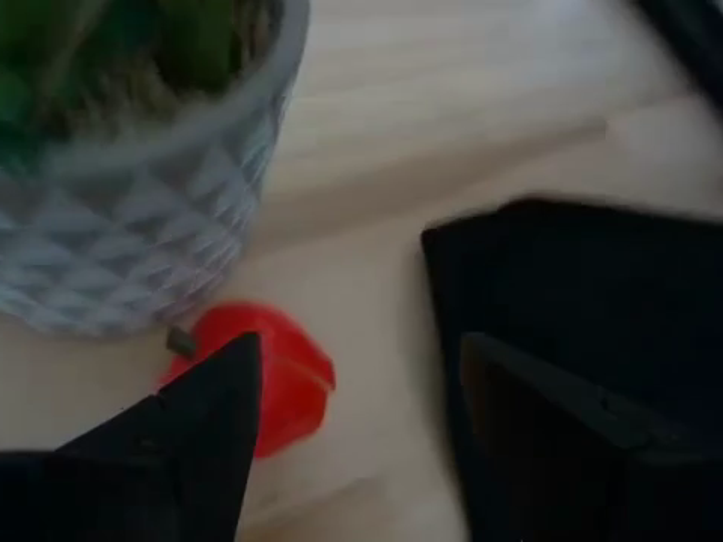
1. I need to know: is the spot at <3, 95> over 40 millimetres from the camera? Reply YES or NO.
YES
2. Find the depth of the spot at <353, 166>.
Around 271 millimetres.
3. What distance separates the spot at <630, 30> from the spot at <294, 259>?
I get 374 millimetres.
